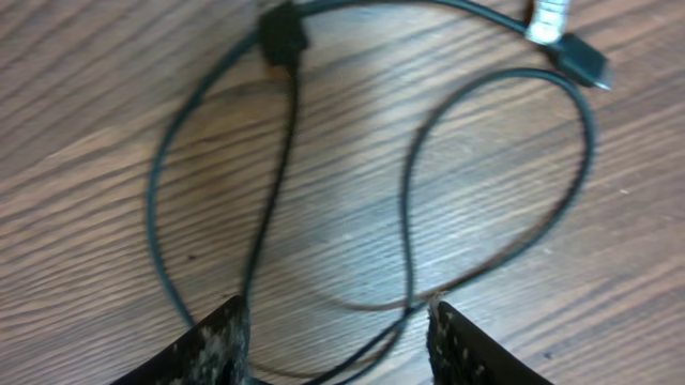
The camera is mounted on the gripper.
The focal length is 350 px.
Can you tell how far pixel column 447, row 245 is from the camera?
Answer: 164 millimetres
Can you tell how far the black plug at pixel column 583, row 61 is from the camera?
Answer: 130 millimetres
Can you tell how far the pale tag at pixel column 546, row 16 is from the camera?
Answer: 121 millimetres
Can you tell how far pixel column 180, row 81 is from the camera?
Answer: 132 millimetres
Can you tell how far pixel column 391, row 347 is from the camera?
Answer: 185 millimetres
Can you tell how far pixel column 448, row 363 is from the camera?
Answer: 78 millimetres
